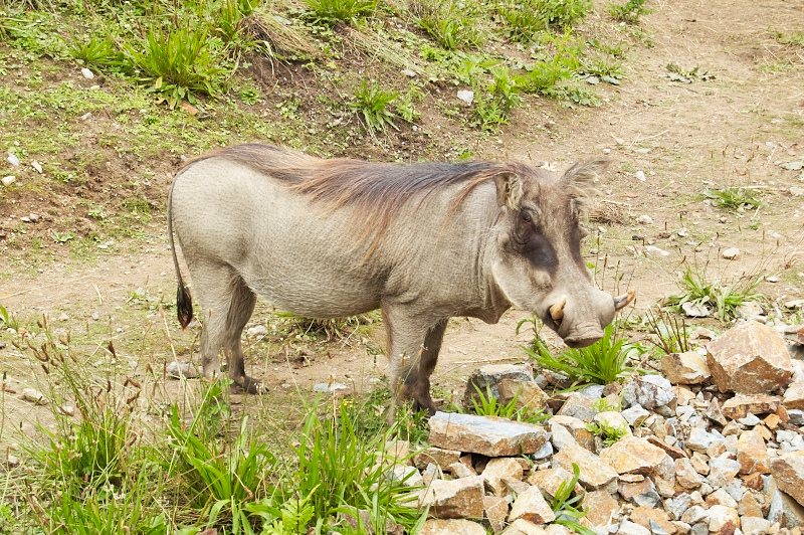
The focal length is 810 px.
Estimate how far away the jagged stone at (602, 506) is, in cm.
333.6
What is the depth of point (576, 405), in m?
4.020
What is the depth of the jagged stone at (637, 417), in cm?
384.8
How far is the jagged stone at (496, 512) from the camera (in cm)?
316.8
